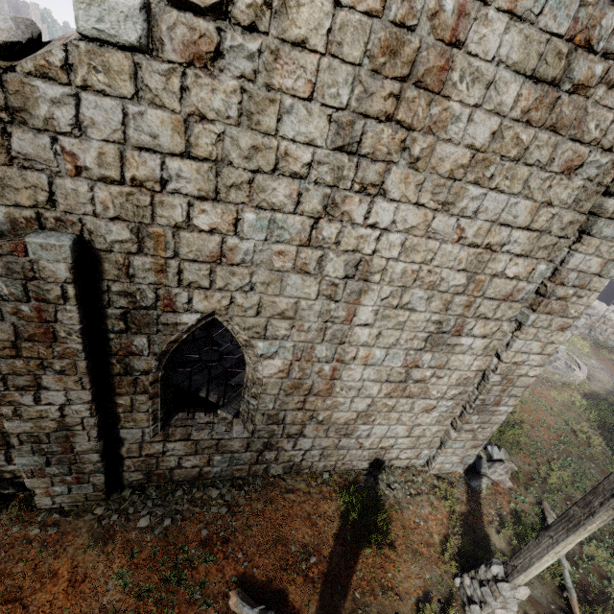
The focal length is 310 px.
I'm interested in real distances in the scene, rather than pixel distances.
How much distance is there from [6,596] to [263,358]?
19.1 ft

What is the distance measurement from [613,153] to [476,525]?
850 centimetres

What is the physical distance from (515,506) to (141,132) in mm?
11825

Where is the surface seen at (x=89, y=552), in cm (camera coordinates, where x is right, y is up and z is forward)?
(-420, -473, 593)

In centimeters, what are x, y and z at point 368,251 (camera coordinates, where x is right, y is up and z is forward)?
(104, 93, 518)

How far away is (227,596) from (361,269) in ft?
21.5

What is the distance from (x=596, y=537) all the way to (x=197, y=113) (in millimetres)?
13111

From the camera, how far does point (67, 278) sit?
409cm

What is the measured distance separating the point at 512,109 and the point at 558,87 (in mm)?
674

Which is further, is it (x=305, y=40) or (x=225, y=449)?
(x=225, y=449)

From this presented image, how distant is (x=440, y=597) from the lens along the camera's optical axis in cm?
635

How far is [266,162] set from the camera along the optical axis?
4.13 meters

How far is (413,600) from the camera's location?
6.24 m

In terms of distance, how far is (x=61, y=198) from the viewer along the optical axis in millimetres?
3871

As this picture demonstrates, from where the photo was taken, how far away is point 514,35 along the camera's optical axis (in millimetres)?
3887

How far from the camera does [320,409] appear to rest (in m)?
7.02

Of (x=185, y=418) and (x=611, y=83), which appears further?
(x=185, y=418)

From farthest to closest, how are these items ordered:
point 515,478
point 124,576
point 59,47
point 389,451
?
point 515,478, point 389,451, point 124,576, point 59,47

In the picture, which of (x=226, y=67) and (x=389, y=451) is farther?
(x=389, y=451)

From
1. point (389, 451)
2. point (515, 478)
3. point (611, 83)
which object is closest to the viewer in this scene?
point (611, 83)

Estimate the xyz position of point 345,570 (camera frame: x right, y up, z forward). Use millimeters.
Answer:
(816, -5532, 6449)

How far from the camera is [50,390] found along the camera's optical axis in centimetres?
494

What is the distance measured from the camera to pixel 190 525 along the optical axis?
6.63m
